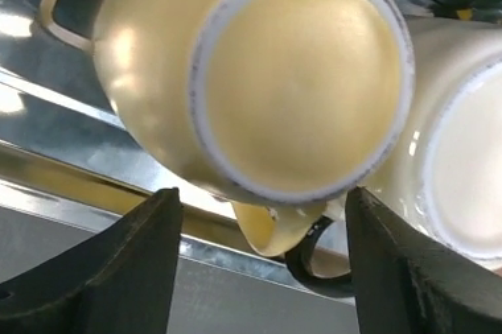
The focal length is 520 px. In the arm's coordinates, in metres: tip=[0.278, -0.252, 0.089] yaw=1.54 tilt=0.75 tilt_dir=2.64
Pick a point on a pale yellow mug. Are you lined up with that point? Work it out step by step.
Pale yellow mug: pixel (278, 65)
Going straight down, the gripper lands at: (193, 143)
Offset right in the image ≈ -0.008 m (as if seen from straight overhead; perspective puts the point's pixel right of the landing spot)
Offset up in the image ≈ 0.041 m
Image right, in the arm's axes = (cos(yaw), sin(yaw)) = (cos(1.54), sin(1.54)) = (0.031, 1.000)
Image up, in the arm's axes = (-sin(yaw), cos(yaw)) = (-1.000, 0.031)
Move = offset right * image right + offset up * image up = -0.008 * (0.031, 1.000) + 0.041 * (-1.000, 0.031) = (-0.041, -0.007) m
Goal = tip + move = (0.278, -0.252) + (-0.041, -0.007) = (0.237, -0.259) m
Length of the move = sqrt((-0.041)^2 + (-0.007)^2) = 0.042 m
Lined up (within 0.02 m)? 0.042 >= 0.02, so no
